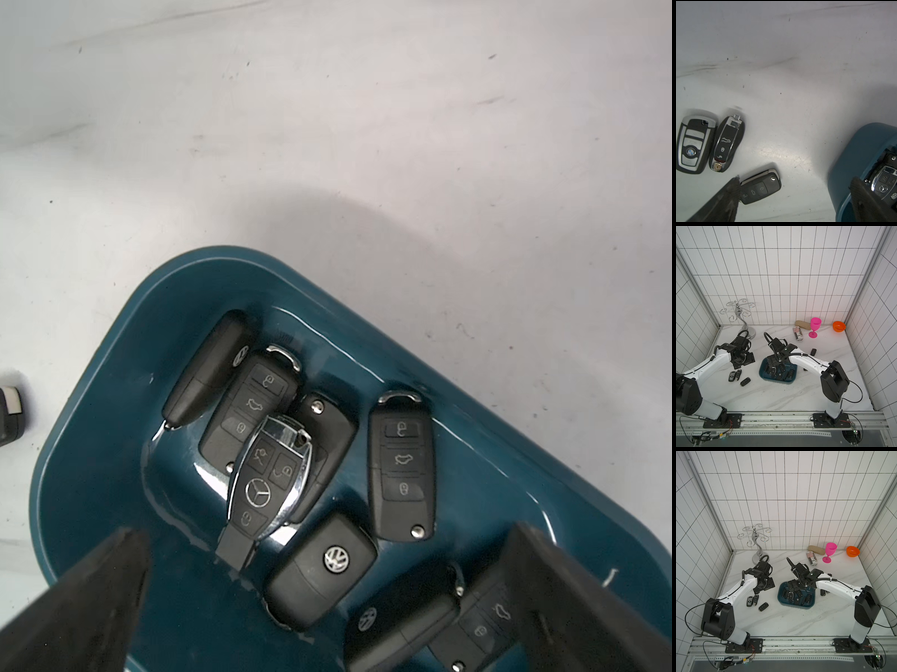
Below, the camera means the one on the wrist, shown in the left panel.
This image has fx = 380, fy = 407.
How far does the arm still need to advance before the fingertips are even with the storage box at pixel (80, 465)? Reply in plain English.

The fingertips would draw level with the storage box at pixel (80, 465) after a forward move of 6.3cm.

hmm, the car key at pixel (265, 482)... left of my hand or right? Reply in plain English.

In this image, the car key at pixel (265, 482) sits on the gripper's left.

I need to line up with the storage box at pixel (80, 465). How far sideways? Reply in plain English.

Seen from the wrist camera, the storage box at pixel (80, 465) is offset from the fingertips by 11.1cm to the left.

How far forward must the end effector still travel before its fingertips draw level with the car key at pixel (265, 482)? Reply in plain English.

The fingertips would draw level with the car key at pixel (265, 482) after a forward move of 6.8cm.

